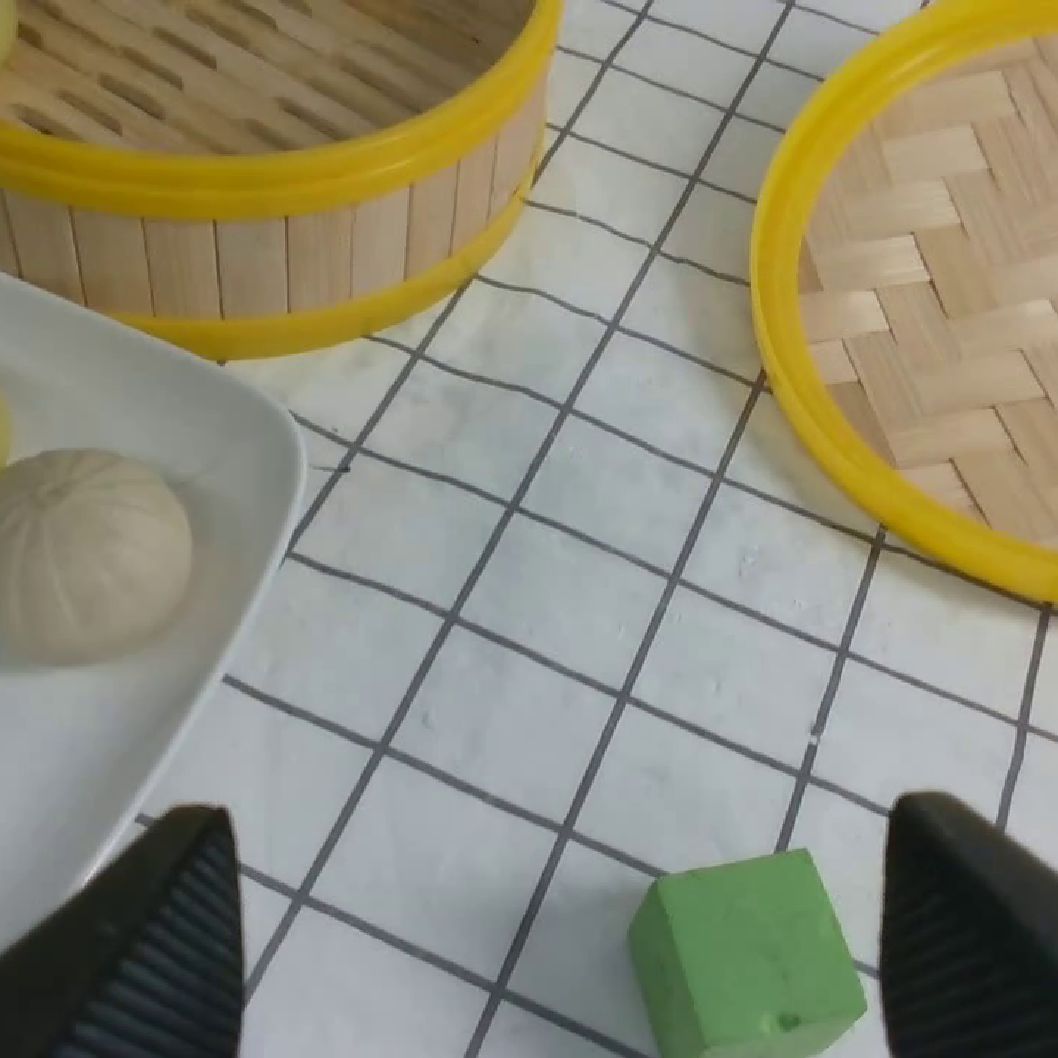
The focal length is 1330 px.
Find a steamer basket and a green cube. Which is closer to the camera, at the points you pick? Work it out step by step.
Steamer basket: at (237, 166), depth ≈ 33.7 cm
Green cube: at (733, 938), depth ≈ 26.5 cm
Depths: 26.5 < 33.7
Answer: green cube
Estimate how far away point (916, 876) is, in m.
0.108
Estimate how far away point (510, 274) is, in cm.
42.1
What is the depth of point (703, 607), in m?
0.355
